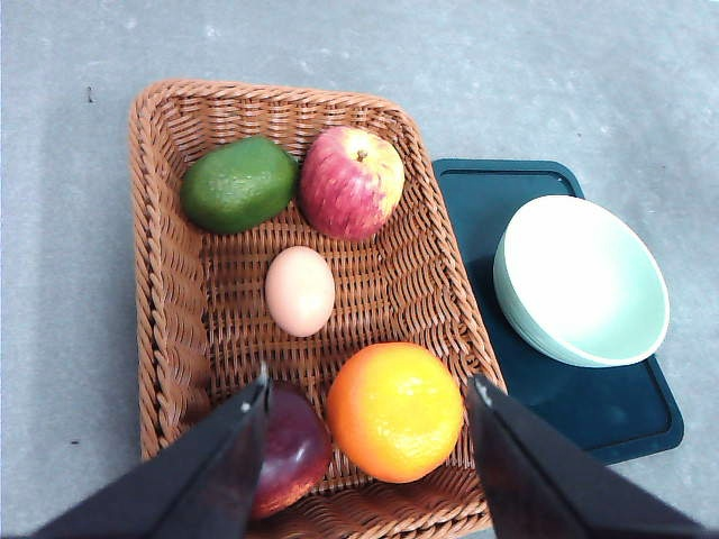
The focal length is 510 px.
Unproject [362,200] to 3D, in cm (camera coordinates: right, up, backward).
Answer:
(-0.8, 4.4, -33.1)

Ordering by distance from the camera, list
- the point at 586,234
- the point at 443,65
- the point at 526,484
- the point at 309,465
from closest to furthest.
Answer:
the point at 526,484
the point at 309,465
the point at 586,234
the point at 443,65

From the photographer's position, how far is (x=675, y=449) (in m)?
0.41

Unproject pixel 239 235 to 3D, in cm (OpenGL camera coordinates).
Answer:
(-9.4, 2.3, -35.8)

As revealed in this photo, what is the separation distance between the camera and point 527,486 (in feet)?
0.29

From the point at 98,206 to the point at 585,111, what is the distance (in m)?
0.50

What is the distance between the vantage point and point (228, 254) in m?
0.35

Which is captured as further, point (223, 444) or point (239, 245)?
point (239, 245)

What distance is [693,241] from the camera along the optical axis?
0.53 metres

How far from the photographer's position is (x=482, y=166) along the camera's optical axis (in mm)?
475

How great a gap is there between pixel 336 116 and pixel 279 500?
0.861ft

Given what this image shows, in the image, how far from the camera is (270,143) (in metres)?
0.34

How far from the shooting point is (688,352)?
0.46 meters

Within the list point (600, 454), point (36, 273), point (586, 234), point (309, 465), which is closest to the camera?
point (309, 465)

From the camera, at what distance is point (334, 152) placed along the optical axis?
0.33m

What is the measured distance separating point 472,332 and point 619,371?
181 millimetres

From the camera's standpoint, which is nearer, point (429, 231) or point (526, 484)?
point (526, 484)

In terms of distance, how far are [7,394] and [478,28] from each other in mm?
562

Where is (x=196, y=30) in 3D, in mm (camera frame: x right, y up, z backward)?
(-156, 209, -451)

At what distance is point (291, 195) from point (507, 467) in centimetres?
28.3

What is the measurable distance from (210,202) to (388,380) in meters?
0.15

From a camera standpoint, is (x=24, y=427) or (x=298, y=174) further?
(x=298, y=174)

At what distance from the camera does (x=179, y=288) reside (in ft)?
0.96
